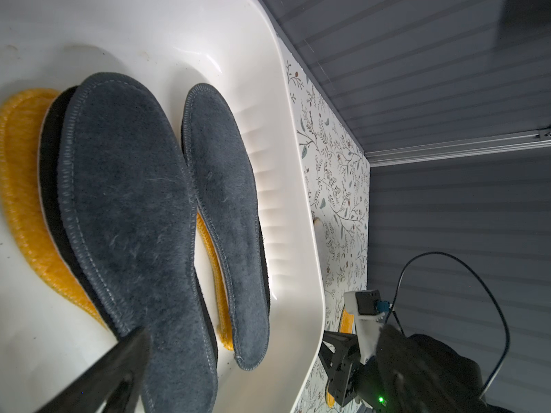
Q: in the gripper's own frame, how should the end effector translate to align with the orange-yellow insole near 16,135? (in millimetres) Answer in a sentence. 131 millimeters left and 64 millimeters up should do it.
tcp to the orange-yellow insole near 16,135 along the approach axis, how far
(in millimetres) Answer in a sentence. It's 64 millimeters.
